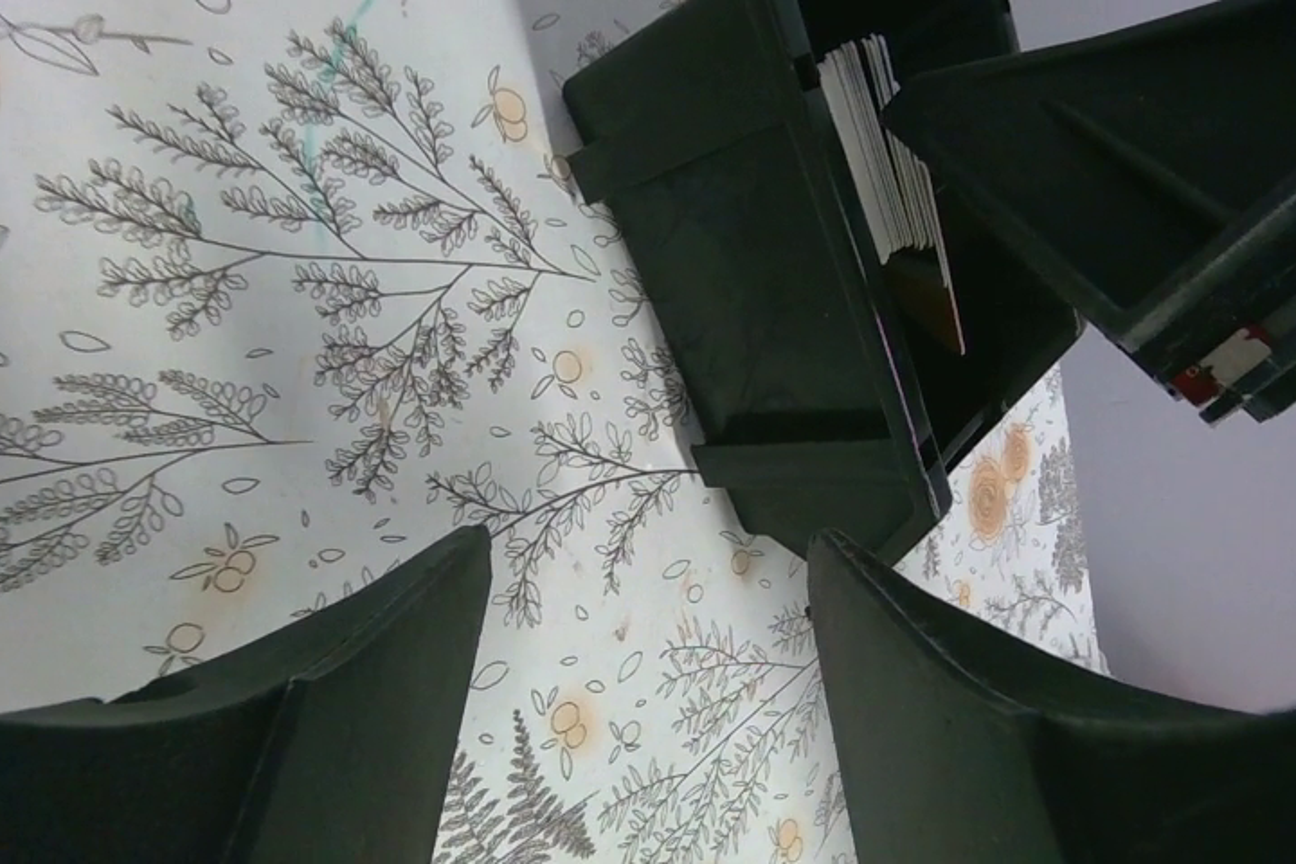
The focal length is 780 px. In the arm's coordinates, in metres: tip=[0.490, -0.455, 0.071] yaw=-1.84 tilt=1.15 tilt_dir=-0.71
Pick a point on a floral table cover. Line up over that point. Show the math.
Floral table cover: pixel (278, 341)
Going straight down, the gripper lands at: (488, 532)
Error right in the picture ~ -0.051 m
Error up in the picture ~ 0.040 m
Picture right, in the arm's axes = (cos(yaw), sin(yaw)) = (cos(-1.84), sin(-1.84)) = (-0.266, -0.964)
Picture up, in the arm's axes = (-sin(yaw), cos(yaw)) = (0.964, -0.266)
Move = error right * picture right + error up * picture up = -0.051 * (-0.266, -0.964) + 0.040 * (0.964, -0.266) = (0.052, 0.039) m
Target = tip + move = (0.490, -0.455) + (0.052, 0.039) = (0.542, -0.416) m
Length of the move = sqrt(0.052**2 + 0.039**2) = 0.065 m
Lined up already (within 0.02 m)? 0.065 >= 0.02, so no
